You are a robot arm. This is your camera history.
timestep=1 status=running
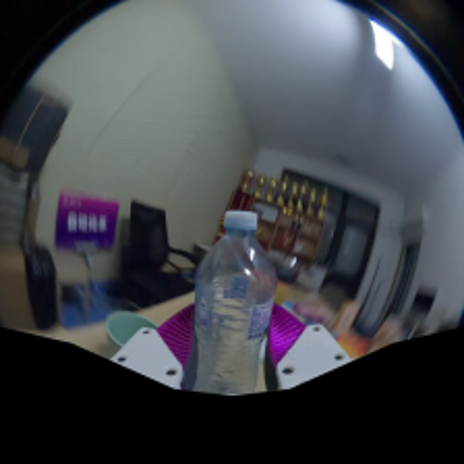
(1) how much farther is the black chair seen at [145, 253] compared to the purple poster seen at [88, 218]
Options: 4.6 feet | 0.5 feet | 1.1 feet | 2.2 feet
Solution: 1.1 feet
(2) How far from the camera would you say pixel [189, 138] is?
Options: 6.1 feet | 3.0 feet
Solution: 6.1 feet
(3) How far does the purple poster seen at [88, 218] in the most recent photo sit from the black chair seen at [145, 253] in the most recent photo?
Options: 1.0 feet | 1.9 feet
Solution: 1.9 feet
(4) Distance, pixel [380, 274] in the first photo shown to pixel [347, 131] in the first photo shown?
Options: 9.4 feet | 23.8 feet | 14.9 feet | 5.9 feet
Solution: 9.4 feet
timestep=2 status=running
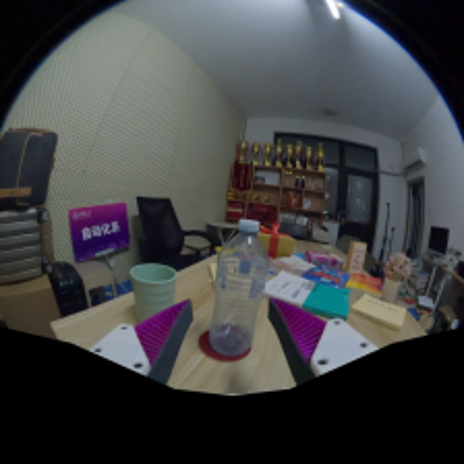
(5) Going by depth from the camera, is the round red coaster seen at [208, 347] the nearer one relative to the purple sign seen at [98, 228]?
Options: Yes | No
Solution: Yes
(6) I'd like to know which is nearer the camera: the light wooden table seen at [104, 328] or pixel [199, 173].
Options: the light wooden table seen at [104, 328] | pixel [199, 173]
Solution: the light wooden table seen at [104, 328]
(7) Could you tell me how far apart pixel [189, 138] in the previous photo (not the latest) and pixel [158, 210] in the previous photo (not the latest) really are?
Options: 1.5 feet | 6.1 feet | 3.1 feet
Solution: 3.1 feet
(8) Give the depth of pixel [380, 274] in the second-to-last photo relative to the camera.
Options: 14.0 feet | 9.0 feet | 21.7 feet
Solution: 9.0 feet
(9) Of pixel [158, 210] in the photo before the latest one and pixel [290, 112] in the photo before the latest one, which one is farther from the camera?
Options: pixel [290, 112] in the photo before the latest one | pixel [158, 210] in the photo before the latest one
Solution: pixel [290, 112] in the photo before the latest one
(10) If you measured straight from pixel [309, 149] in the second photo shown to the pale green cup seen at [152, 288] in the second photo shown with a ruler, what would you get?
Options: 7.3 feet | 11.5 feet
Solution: 11.5 feet
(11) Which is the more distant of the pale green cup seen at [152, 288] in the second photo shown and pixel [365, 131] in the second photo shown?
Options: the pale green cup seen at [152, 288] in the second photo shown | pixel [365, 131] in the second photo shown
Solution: pixel [365, 131] in the second photo shown
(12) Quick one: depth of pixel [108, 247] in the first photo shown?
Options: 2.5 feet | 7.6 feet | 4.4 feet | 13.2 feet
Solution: 4.4 feet
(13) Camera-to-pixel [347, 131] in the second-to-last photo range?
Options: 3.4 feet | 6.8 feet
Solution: 6.8 feet
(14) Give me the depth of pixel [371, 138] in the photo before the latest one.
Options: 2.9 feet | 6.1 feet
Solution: 6.1 feet
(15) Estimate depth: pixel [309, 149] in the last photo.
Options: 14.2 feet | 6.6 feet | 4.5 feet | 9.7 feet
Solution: 9.7 feet
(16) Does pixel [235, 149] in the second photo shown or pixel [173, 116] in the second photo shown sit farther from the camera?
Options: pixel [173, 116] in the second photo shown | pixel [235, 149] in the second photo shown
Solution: pixel [235, 149] in the second photo shown
